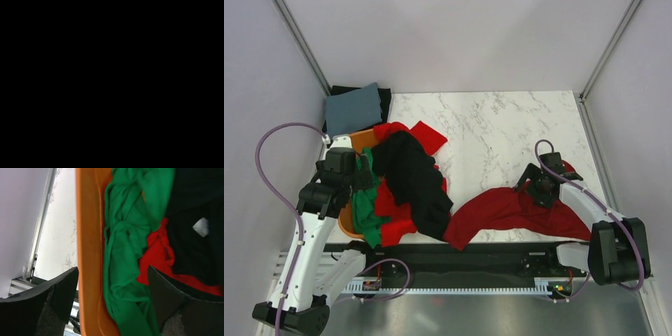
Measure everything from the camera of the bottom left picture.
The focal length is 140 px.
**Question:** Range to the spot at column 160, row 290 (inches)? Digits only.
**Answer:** 4.2

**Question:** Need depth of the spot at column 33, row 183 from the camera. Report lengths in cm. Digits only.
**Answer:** 35.9

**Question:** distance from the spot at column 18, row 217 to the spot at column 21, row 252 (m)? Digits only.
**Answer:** 0.105

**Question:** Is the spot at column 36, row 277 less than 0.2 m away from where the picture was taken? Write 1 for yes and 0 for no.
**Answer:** 0

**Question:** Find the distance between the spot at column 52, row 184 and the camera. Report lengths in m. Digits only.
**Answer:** 0.372

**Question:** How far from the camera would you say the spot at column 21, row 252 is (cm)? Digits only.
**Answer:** 39.6

